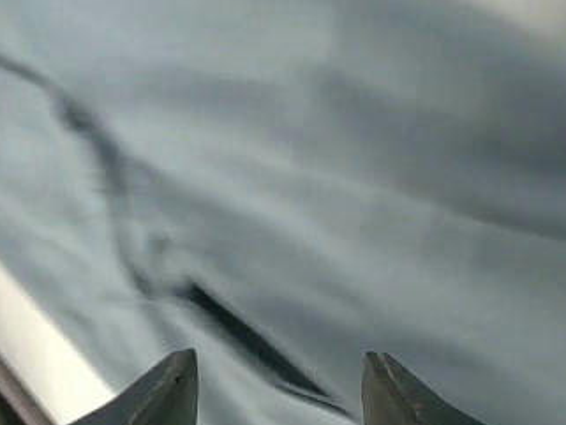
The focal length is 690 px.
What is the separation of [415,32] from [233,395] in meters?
0.153

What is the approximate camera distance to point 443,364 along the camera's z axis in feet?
0.599

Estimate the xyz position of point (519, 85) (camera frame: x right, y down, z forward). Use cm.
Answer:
(5.2, -2.8, 15.0)

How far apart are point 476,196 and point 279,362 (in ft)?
0.323

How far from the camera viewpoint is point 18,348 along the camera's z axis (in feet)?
1.467

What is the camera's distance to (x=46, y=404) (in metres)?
0.448

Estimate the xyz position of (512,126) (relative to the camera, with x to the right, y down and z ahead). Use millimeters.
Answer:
(51, -19, 153)

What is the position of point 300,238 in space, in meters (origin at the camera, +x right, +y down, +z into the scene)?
(0.004, 0.008, 0.206)

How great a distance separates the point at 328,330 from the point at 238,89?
78mm

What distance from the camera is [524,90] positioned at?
0.150m

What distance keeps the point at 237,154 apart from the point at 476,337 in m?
0.089

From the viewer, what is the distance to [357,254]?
19.3 centimetres

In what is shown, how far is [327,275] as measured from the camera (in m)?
0.203

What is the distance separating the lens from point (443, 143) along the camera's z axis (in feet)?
0.538

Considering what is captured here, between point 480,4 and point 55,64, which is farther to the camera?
point 55,64

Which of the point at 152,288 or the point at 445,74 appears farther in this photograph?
the point at 152,288

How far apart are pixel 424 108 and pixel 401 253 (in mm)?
40

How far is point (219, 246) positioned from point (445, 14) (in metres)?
0.110

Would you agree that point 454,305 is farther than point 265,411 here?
No

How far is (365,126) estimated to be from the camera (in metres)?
0.175

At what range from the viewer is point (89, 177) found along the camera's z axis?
0.268m
